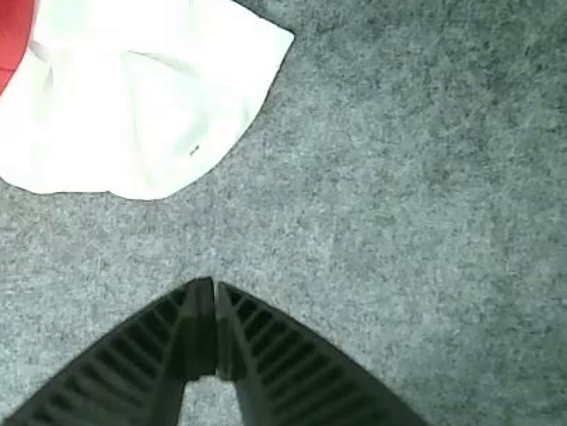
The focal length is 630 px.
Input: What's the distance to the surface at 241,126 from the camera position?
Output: Estimated at 20.9 cm.
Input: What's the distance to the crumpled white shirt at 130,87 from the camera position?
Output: Estimated at 19.8 cm.
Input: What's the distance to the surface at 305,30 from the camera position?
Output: Estimated at 21.1 cm.
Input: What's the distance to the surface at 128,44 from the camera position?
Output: Estimated at 19.7 cm.
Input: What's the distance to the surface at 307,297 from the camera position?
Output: Estimated at 23.6 cm.
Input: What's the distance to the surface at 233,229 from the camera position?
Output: Estimated at 22.9 cm.
